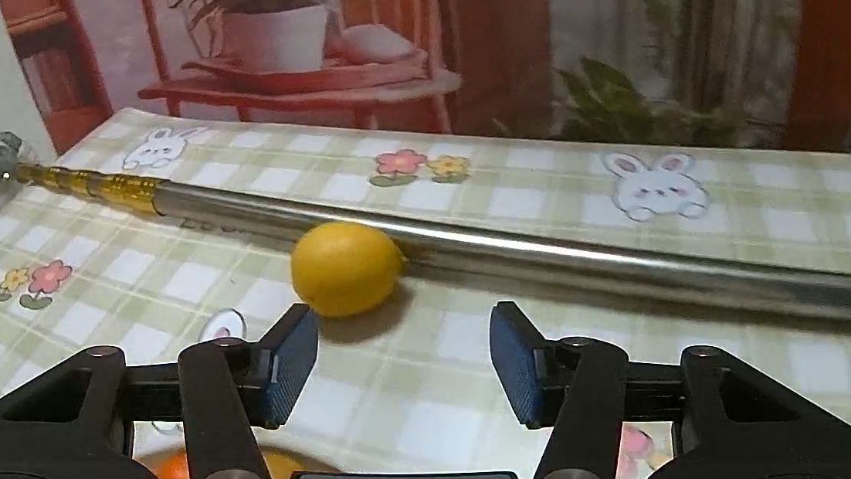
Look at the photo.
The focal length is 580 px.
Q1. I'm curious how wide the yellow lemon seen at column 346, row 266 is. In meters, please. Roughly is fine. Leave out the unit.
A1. 0.07

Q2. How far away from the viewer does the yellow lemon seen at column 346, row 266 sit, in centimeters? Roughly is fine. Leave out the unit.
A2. 34

